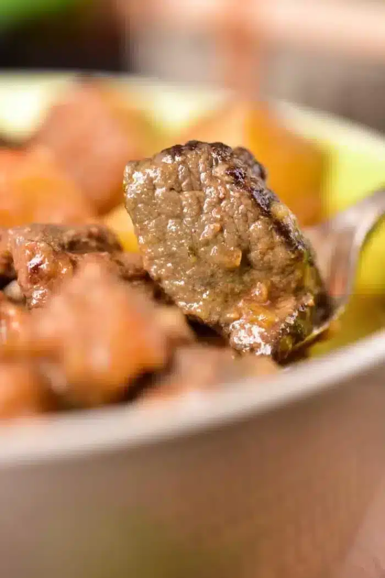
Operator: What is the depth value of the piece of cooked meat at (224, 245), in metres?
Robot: Maybe 0.145m.
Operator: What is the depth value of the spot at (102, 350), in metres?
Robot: Maybe 0.117m.
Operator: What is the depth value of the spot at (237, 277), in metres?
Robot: Maybe 0.146m.
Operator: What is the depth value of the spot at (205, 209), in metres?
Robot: Maybe 0.146m.
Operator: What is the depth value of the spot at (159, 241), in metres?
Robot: Maybe 0.146m.
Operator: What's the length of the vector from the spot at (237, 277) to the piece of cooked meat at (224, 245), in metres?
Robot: About 0.005m.
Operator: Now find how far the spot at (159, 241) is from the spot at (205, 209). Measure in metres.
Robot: roughly 0.008m
